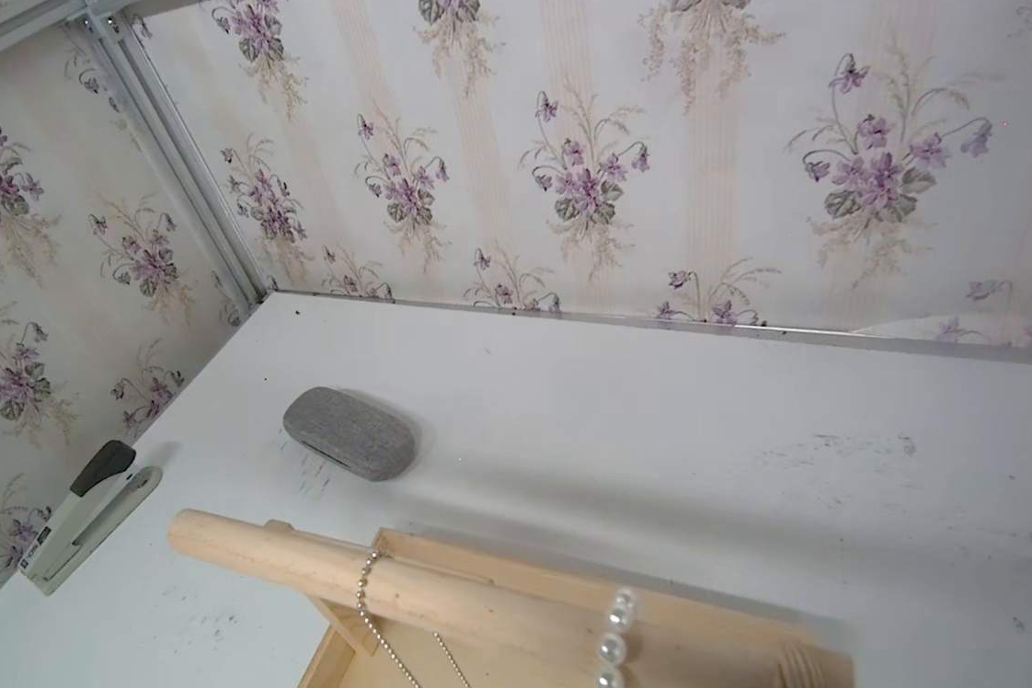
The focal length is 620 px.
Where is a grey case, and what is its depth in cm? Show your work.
Pixel: (335, 423)
Edge pixels: (335, 462), (365, 402)
Span in the image = √((365 − 335)² + (462 − 402)²) = 67 px
Actual span ≈ 6.3 cm
Depth = focal length × actual span ÷ span in the image = 620 × 6.3 ÷ 67 = 58.3 cm
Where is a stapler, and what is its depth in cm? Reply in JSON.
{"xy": [108, 488], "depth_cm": 64.8}
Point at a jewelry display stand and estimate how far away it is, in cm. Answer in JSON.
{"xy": [739, 672], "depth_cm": 15.4}
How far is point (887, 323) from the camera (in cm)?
54.5
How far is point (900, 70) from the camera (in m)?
0.434
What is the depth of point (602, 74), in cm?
52.8
